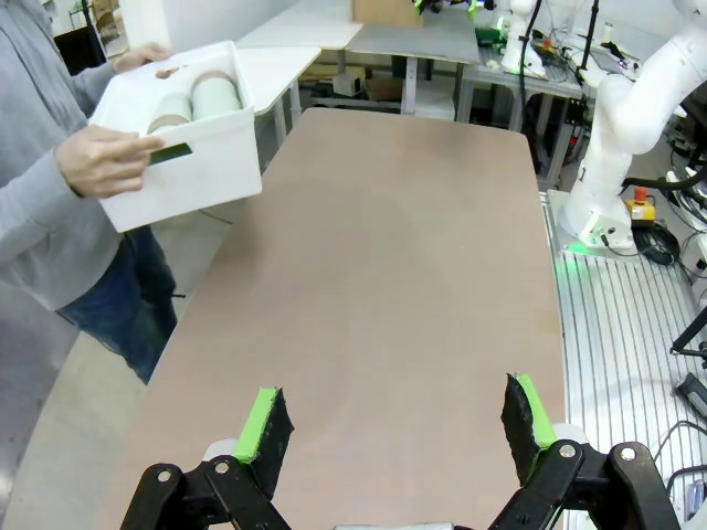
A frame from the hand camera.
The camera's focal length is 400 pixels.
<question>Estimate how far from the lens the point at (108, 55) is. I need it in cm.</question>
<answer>roughly 177.2cm</answer>
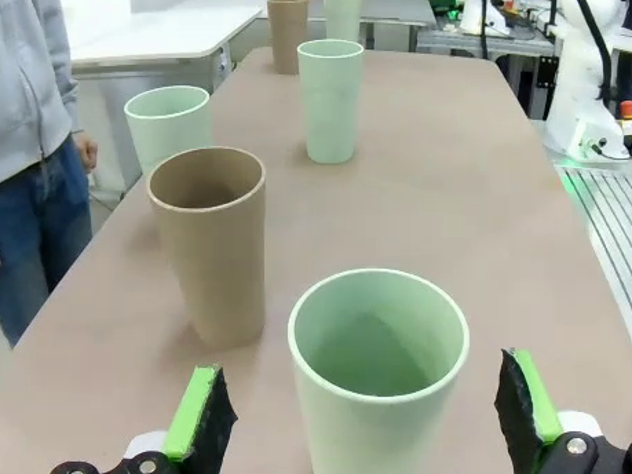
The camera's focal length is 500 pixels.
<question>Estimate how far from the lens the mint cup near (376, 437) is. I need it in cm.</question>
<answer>roughly 21.6cm</answer>
